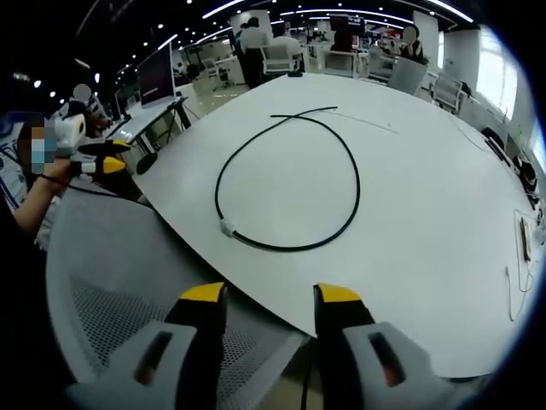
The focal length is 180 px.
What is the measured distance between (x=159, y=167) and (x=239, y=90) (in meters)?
3.869

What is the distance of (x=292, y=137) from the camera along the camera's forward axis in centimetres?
45.9

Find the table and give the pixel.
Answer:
[281, 179]

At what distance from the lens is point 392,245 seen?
0.243 metres

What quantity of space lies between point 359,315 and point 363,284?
18.3 centimetres

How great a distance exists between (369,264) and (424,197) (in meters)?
0.207

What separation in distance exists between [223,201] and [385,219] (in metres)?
0.311

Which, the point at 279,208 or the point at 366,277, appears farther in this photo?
the point at 279,208

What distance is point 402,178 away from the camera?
31.9 centimetres

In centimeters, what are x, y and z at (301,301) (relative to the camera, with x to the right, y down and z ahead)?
(3.9, 13.0, 22.4)

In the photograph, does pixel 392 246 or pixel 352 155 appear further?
pixel 352 155

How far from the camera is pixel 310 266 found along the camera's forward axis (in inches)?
9.94

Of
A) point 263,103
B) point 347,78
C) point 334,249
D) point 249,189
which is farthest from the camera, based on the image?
point 347,78

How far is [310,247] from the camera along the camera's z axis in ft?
0.881

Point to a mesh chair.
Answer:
(112,291)

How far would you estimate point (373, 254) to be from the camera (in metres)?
0.243

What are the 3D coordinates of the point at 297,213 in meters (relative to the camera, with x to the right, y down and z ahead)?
(0.042, 0.010, 0.313)

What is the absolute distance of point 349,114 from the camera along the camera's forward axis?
50.8cm

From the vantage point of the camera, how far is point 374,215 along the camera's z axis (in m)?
0.282
